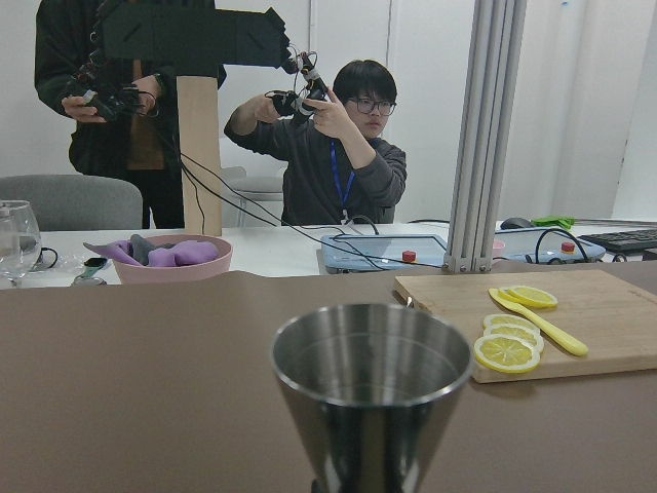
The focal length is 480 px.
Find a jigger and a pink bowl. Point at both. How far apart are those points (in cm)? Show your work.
Jigger: pixel (373, 375), depth ≈ 20.1 cm
Pink bowl: pixel (130, 274), depth ≈ 72.1 cm
Difference in the image plane ≈ 31.8 cm
Depth difference = 72.1 − 20.1 = 52.0 cm
Straight-line distance = √(difference in the image plane² + depth difference²) = √(31.8² + 52.0²) = 61.0 cm
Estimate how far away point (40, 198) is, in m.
1.260
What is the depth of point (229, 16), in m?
1.103
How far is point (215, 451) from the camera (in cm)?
34.3
